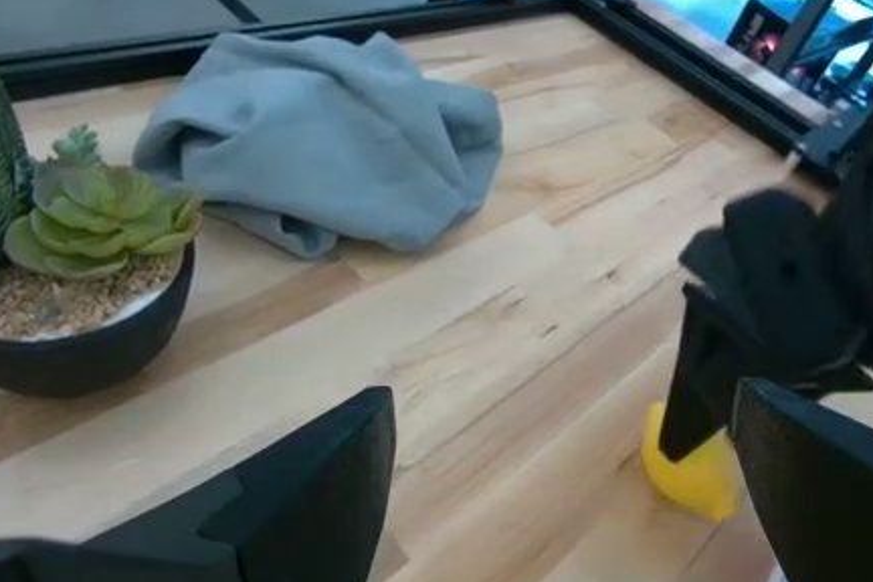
Operator: How far ahead, along the approach direction, is the potted plant at (x=35, y=251) from the gripper fingers in inches? Tell me briefly.
Robot: 5.3 inches ahead.
Operator: Where does the grey cloth at (x=326, y=146) sit, left or right, with respect to the gripper? Tell me briefly.
Robot: The answer is left.
Operator: need to line the fingers up with the potted plant at (x=35, y=251), which way, left or right? Tell me briefly.
Robot: Should be left.
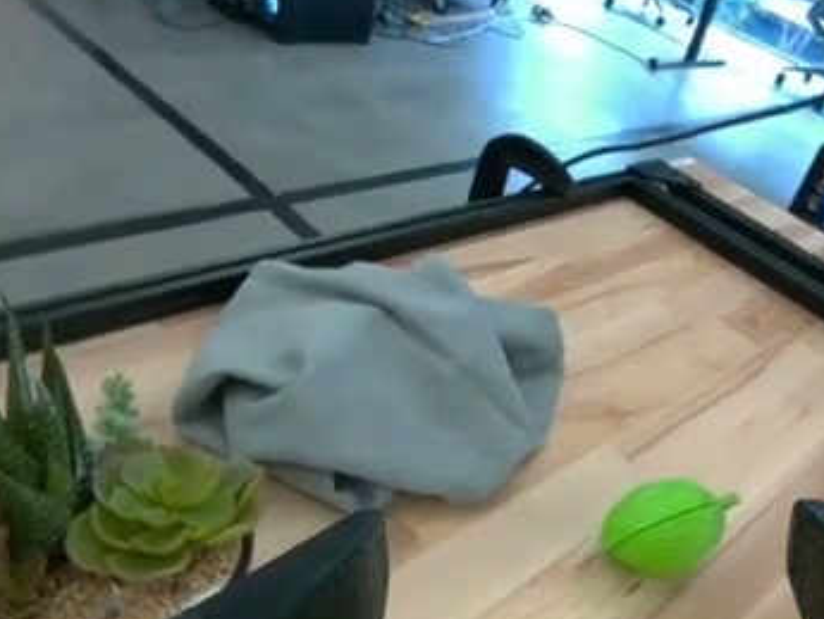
Operator: How far ahead, along the approach direction, is the grey cloth at (x=376, y=381) from the gripper fingers in inches? Tell me briefly.
Robot: 11.1 inches ahead.
Operator: Where does the grey cloth at (x=376, y=381) sit, left or right, with respect to the gripper? Tell me briefly.
Robot: The answer is left.
Operator: need to line the fingers up with the potted plant at (x=80, y=531), which way, left or right? Tell me briefly.
Robot: Should be left.
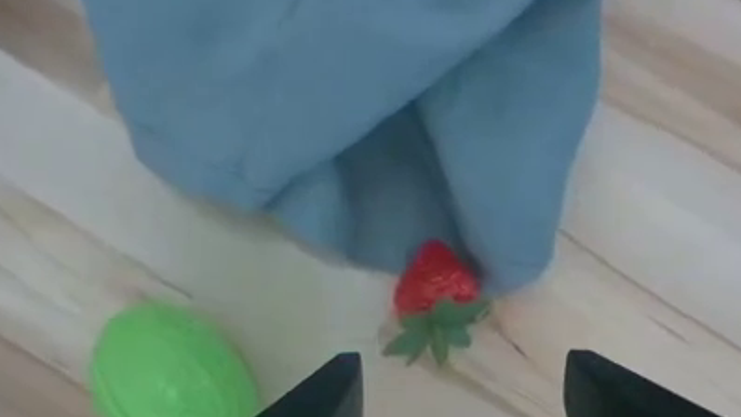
Operator: How far ahead, along the approach direction, is the strawberry at (x=440, y=304) from the gripper fingers in inches? Tell me briefly.
Robot: 4.0 inches ahead.
Operator: Where does the round green toy fruit at (x=175, y=399) sit, left or right, with respect to the gripper? Tell me briefly.
Robot: The answer is left.
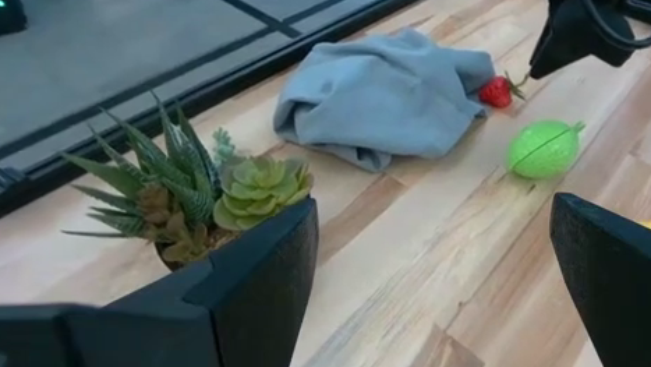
Operator: How far ahead, along the approach direction, is the grey cloth at (x=378, y=102) from the gripper fingers in inches? Tell me briefly.
Robot: 11.9 inches ahead.
Operator: Where does the potted plant at (x=195, y=197) sit, left or right, with respect to the gripper? Tell me briefly.
Robot: The answer is left.
